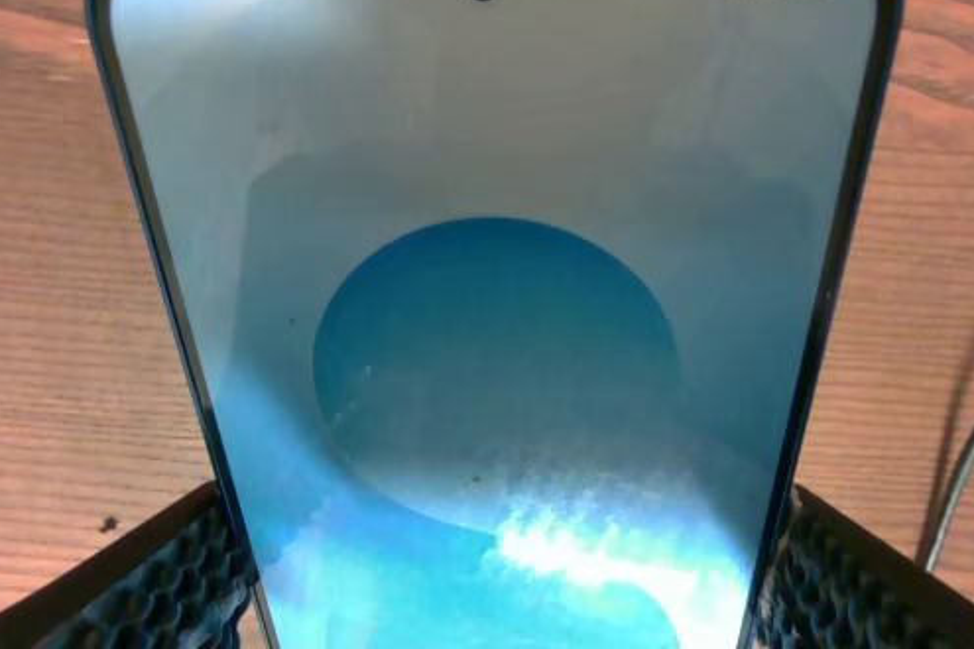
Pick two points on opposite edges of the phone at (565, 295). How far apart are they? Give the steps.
Real size: about 7.5 cm
Edge pixels: (166, 295), (835, 295)
Size in the image = 835 - 166 = 669 px
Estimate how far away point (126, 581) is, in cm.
7.1
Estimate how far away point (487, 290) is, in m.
0.07
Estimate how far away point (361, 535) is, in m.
0.09
